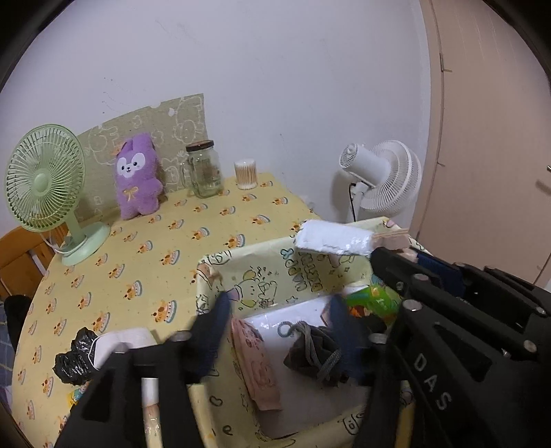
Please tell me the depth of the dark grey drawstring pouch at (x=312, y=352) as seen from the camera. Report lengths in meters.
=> 0.150 meters.
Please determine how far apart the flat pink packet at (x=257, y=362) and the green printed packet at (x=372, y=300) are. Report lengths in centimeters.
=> It's about 12.9 centimeters.
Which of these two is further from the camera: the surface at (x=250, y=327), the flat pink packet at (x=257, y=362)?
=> The surface at (x=250, y=327), I'd say.
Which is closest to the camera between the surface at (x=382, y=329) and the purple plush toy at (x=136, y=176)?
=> The surface at (x=382, y=329) sits closer.
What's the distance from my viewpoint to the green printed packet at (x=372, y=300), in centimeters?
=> It's 19.8 centimeters away.
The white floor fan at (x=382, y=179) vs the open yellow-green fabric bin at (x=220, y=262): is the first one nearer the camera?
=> nope
